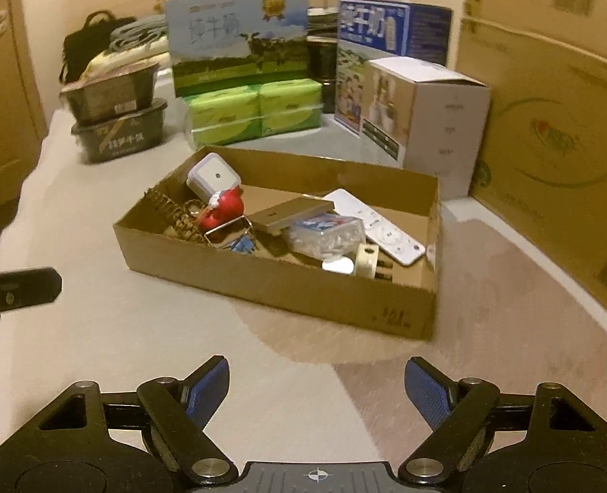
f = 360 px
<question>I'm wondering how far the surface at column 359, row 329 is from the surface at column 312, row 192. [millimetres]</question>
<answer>about 234 mm</answer>
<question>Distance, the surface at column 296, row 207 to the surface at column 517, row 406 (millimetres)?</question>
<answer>about 372 mm</answer>
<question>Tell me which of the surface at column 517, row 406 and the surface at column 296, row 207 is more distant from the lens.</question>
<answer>the surface at column 296, row 207</answer>
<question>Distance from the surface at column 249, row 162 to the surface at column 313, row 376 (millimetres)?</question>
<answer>about 323 mm</answer>
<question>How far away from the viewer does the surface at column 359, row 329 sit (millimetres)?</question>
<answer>about 332 mm</answer>
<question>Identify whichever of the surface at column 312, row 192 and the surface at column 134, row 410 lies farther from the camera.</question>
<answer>the surface at column 312, row 192</answer>
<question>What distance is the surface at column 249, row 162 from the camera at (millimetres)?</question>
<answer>about 506 mm</answer>
